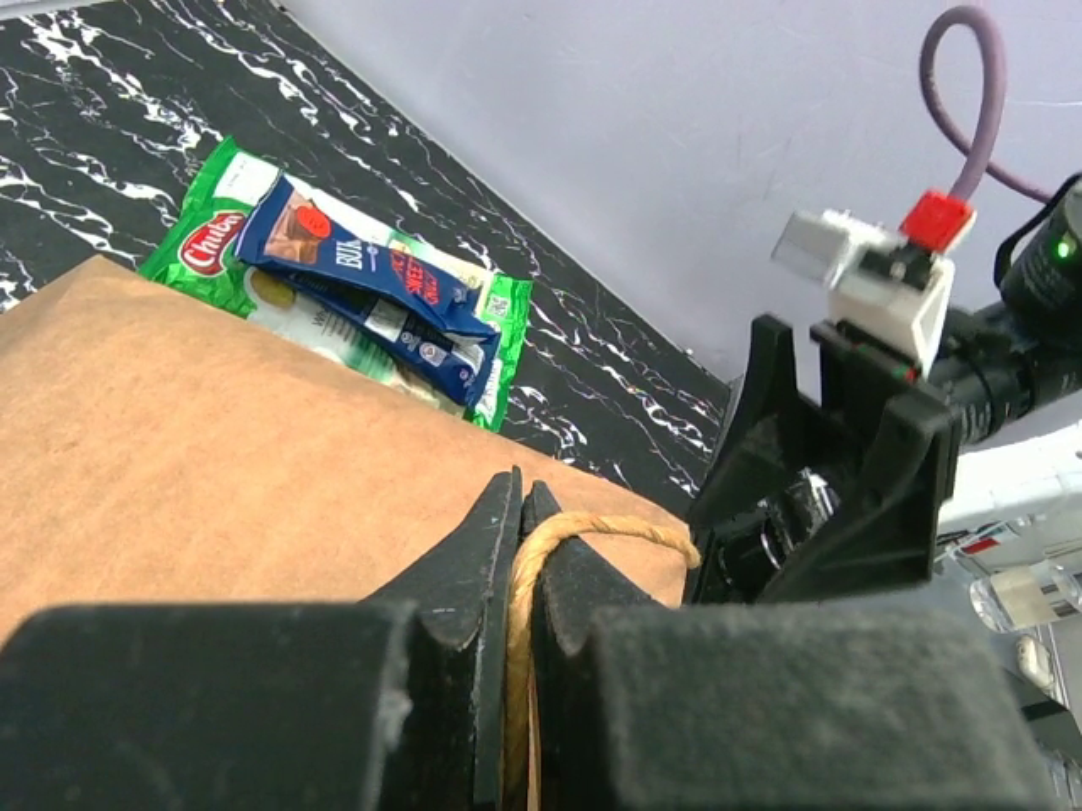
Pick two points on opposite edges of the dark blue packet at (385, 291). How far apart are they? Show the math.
Real size ~ 16.8 cm
Edges: (252, 212), (461, 336)
Size in pixels = sqrt((461 - 252)**2 + (336 - 212)**2) = 243 px
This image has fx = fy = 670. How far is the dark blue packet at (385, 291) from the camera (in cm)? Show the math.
Distance from the camera = focal length * real size / size in pixels = 670 * 16.8 / 243 = 46.3 cm
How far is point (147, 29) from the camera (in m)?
0.582
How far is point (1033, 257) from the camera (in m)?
0.270
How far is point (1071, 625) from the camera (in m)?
0.857
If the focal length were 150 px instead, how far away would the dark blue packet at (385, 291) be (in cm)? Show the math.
Distance from the camera = focal length * real size / size in pixels = 150 * 16.8 / 243 = 10.4 cm
